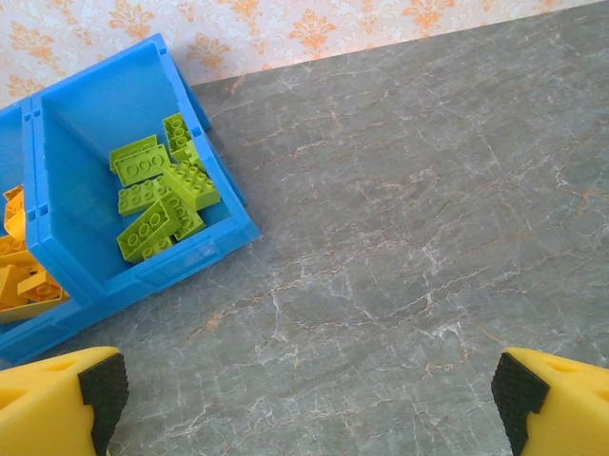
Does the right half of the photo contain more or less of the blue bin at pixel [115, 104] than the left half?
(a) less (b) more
(a)
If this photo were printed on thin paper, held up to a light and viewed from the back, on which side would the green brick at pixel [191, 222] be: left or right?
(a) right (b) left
(a)
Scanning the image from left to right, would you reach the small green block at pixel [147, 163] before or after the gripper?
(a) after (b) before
(b)
